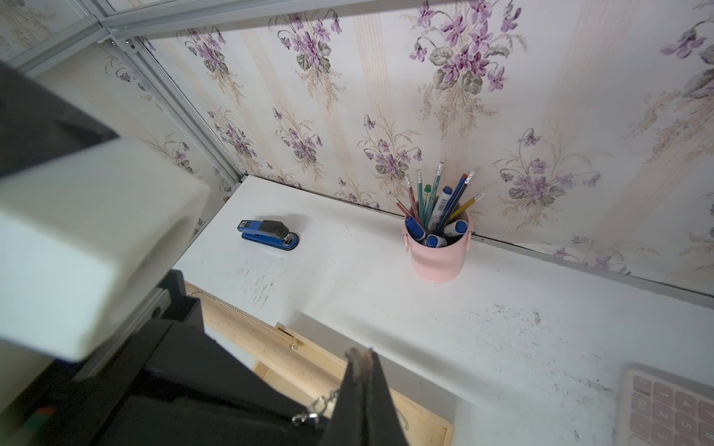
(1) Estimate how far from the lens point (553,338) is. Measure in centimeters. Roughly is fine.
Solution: 36 cm
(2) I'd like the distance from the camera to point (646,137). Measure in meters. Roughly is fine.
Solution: 0.27 m
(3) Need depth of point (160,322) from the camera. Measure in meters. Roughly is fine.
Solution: 0.10 m
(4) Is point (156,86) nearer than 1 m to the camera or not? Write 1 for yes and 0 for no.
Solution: 1
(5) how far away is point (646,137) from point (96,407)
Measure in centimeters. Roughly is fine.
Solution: 45 cm
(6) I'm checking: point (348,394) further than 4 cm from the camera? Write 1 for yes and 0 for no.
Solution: 1
